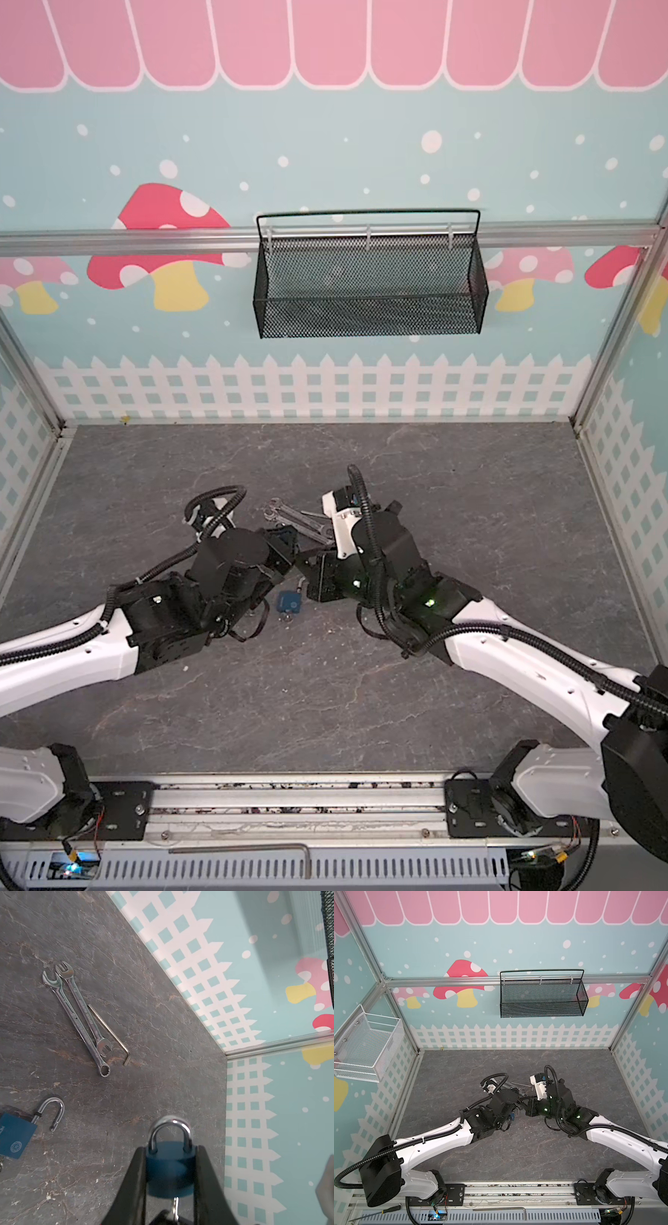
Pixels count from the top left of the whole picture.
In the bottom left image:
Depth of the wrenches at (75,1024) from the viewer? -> 28.1 cm
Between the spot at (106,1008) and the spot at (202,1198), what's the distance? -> 32.9 cm
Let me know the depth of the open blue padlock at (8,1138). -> 19.7 cm
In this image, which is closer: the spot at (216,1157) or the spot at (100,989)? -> the spot at (100,989)
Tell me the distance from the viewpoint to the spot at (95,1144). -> 28.5 cm
